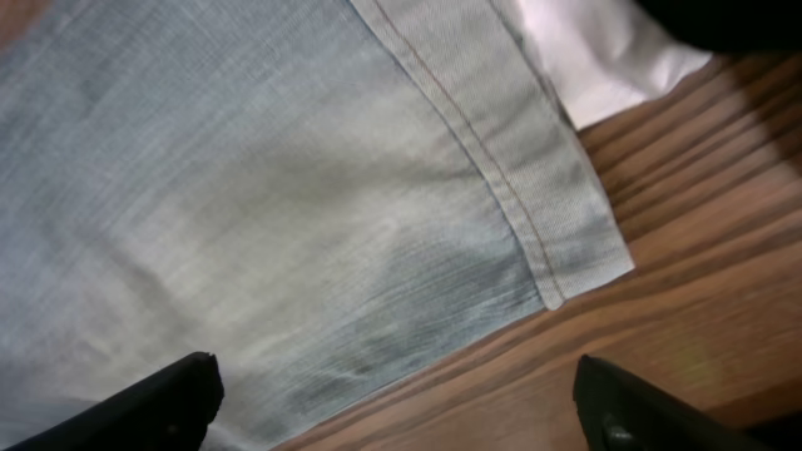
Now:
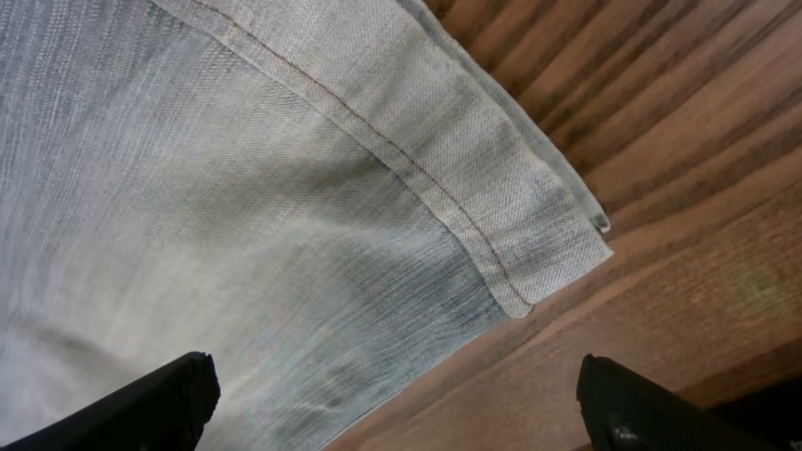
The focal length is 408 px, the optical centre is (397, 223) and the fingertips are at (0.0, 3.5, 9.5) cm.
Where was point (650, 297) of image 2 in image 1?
[623, 354]
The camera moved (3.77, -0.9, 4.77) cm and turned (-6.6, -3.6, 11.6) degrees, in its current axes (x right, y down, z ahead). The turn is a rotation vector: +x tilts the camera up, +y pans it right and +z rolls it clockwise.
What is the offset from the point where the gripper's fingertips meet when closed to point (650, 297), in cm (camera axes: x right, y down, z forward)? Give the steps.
Same point in image 1: (623, 354)
Lens distortion: small
Corrected for the turn = (623, 354) rotated by (6.6, 3.6, -11.6) degrees = (669, 257)
Shift in y = 257 - 297 = -40 px
Pixels from centre = 257 - 223 = 34 px
Depth = (focal length * move down - pixels from centre * move ahead) / shift = (408 * (-0.9) - 34 * 4.77) / (-40) = (-367.2 - 162.18) / (-40) = -529.38 / (-40) = 13.2 cm
Right of the camera = (x - centre x) * depth / focal length = (650 - 397) * 13.2 / 408 = 8.2 cm
Down from the camera = (y - centre y) * depth / focal length = (297 - 223) * 13.2 / 408 = 2.4 cm
Offset = (right, down, depth) - fingertips = (8.2, 2.4, 13.2) - (0.0, 3.5, 9.5) = (8.2, -1.1, 3.7) cm
Between the fingers? no
